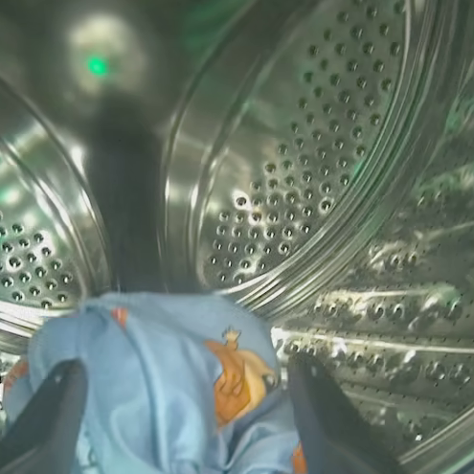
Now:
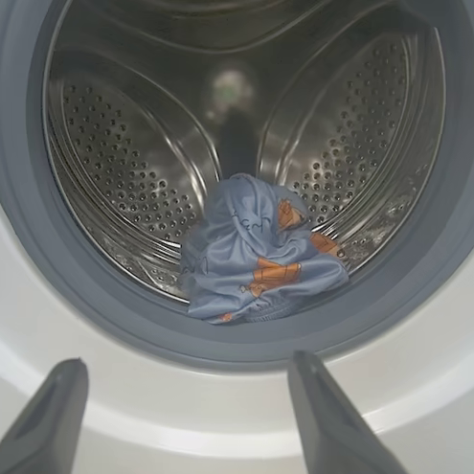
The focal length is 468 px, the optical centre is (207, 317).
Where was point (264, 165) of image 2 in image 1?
[172, 190]
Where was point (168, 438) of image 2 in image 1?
out of view
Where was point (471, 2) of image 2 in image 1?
out of view
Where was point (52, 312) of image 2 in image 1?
out of view
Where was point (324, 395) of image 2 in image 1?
on the gripper
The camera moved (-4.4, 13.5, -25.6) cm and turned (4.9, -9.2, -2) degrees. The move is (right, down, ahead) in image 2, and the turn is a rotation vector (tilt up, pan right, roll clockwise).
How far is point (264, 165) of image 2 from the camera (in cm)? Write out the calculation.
Match in image 1: (172, 190)
Lens distortion: small
Without the rotation = (172, 190) rotated by (-4.9, 9.2, 2) degrees = (251, 232)
Shift in y = 232 - 165 = 67 px
Pixels from centre = 232 - 317 = -85 px
Depth = (focal length · move down - pixels from centre · move ahead) / shift = (468 · 13.5 - (-85) · (-25.6)) / 67 = (6318 - 2176) / 67 = 4142 / 67 = 61.8 cm
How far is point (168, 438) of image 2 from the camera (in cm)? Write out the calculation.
Match in image 1: out of view, so can't triangulate
Depth by eye ≈ 40.5 cm
